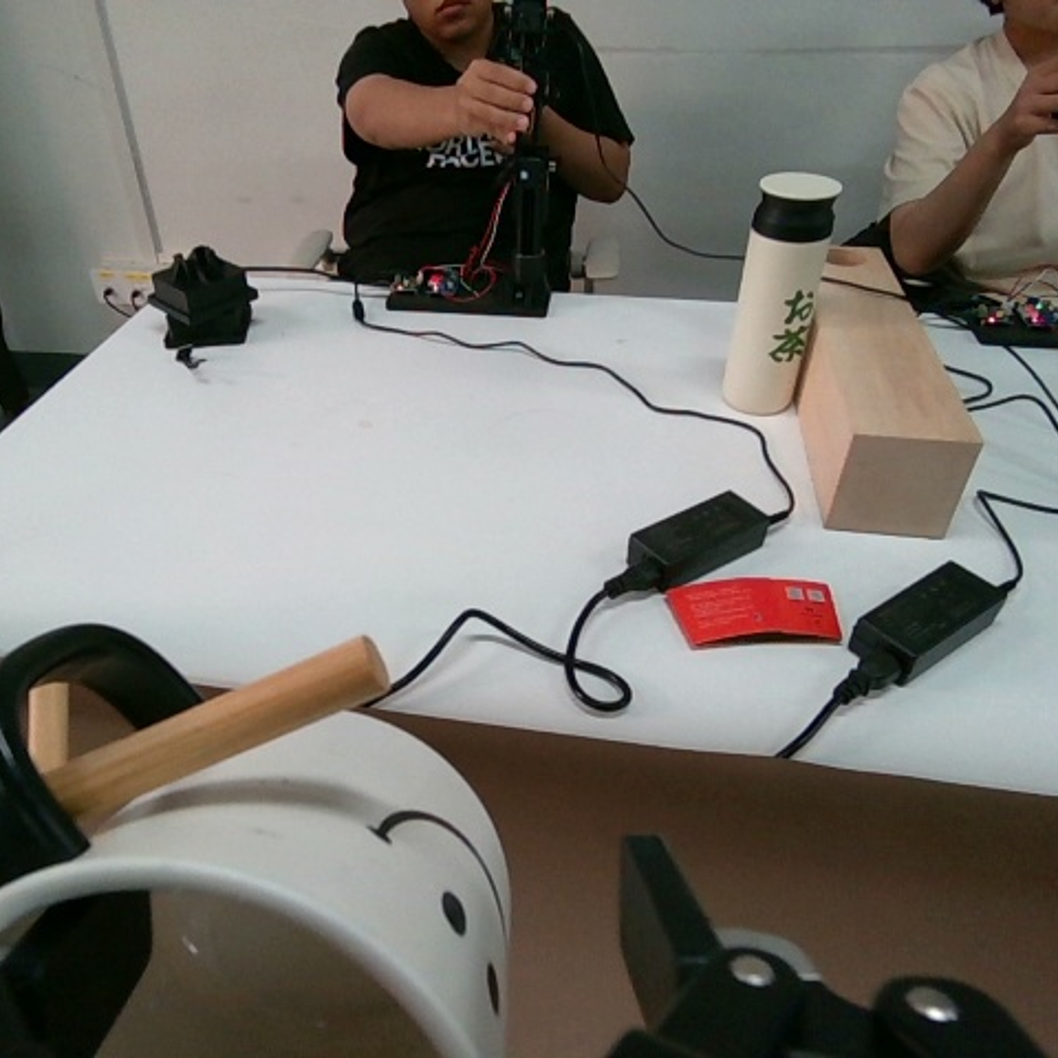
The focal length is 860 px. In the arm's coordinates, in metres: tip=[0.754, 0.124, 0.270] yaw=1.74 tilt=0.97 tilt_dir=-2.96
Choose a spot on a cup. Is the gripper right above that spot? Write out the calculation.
Cup: pixel (303, 838)
Where the gripper would land: (387, 861)
Gap right in the picture ≈ -0.010 m
Gap up in the picture ≈ -0.016 m (measured in the arm's xy plane; from this camera angle, the point appears above the landing spot)
Picture right, in the arm's axes = (cos(yaw), sin(yaw)) = (cos(1.74), sin(1.74)) = (-0.168, 0.986)
Picture up, in the arm's axes = (-sin(yaw), cos(yaw)) = (-0.986, -0.168)
Move = gap right · picture right + gap up · picture up = -0.010 · (-0.168, 0.986) + (-0.016) · (-0.986, -0.168) = (0.017, -0.007) m
Goal = tip + move = (0.754, 0.124) + (0.017, -0.007) = (0.771, 0.117) m
Distance to move = √(0.017² + (-0.007)²) = 0.018 m
Lined up (within 0.02 m)? 0.018 < 0.02, so yes
